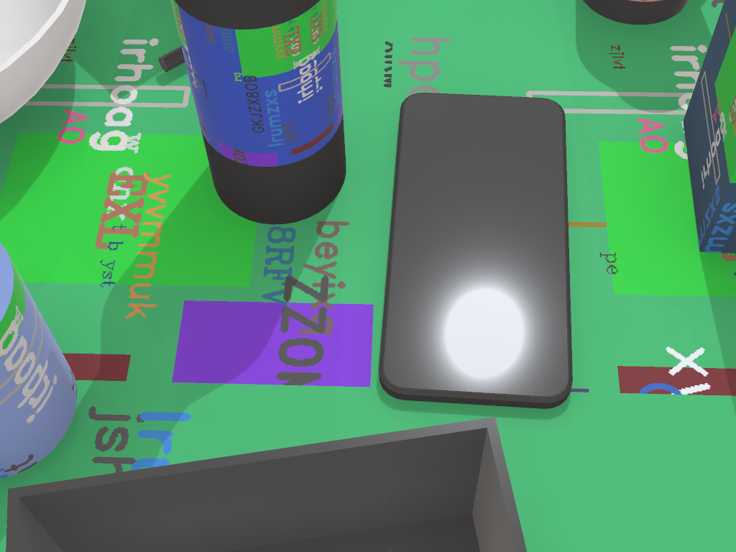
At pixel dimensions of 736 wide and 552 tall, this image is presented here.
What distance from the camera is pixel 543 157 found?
1.537 feet

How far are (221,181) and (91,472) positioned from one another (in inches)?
5.20

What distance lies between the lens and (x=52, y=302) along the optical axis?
1.452 feet

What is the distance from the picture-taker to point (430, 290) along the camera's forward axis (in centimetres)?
43.2

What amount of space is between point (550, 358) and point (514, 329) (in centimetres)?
1.8

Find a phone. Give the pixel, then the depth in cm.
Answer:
[479,254], 44.1 cm

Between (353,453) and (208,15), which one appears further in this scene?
(208,15)

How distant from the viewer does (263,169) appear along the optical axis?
0.429 m

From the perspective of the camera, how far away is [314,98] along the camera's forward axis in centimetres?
40.6

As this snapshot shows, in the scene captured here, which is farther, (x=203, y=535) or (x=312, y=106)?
(x=312, y=106)

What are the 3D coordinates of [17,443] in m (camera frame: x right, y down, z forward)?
(-0.125, 0.060, 0.380)

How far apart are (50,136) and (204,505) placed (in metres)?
0.224

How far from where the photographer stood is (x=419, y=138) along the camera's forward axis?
18.72 inches

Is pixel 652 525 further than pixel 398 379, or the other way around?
pixel 398 379

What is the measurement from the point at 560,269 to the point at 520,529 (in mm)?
154

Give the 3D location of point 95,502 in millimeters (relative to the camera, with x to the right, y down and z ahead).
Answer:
(-84, 70, 327)

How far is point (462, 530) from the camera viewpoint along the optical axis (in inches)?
15.08

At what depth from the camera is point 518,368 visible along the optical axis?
412mm
